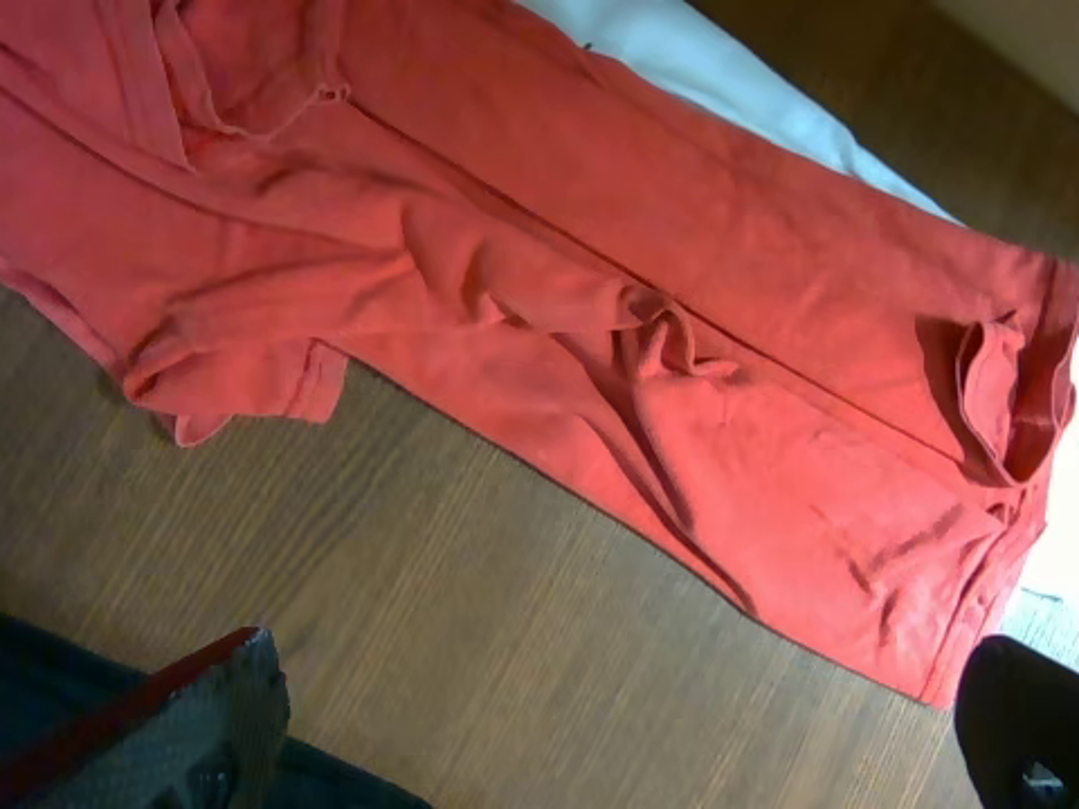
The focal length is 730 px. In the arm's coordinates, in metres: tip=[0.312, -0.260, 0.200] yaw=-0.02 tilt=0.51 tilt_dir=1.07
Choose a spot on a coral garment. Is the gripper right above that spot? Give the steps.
Coral garment: at (279, 187)
Where the gripper would land: (496, 493)
Error right in the picture ≈ -0.082 m
Error up in the picture ≈ 0.117 m
Picture right, in the arm's axes = (cos(yaw), sin(yaw)) = (cos(-0.02), sin(-0.02)) = (1.000, -0.020)
Picture up, in the arm's axes = (-sin(yaw), cos(yaw)) = (0.020, 1.000)
Move = error right * picture right + error up * picture up = -0.082 * (1.000, -0.020) + 0.117 * (0.020, 1.000) = (-0.080, 0.119) m
New position = tip + move = (0.312, -0.260) + (-0.080, 0.119) = (0.232, -0.141) m
Distance to move = sqrt((-0.080)^2 + 0.119^2) = 0.143 m
Lined up (within 0.02 m)? 0.143 >= 0.02, so no
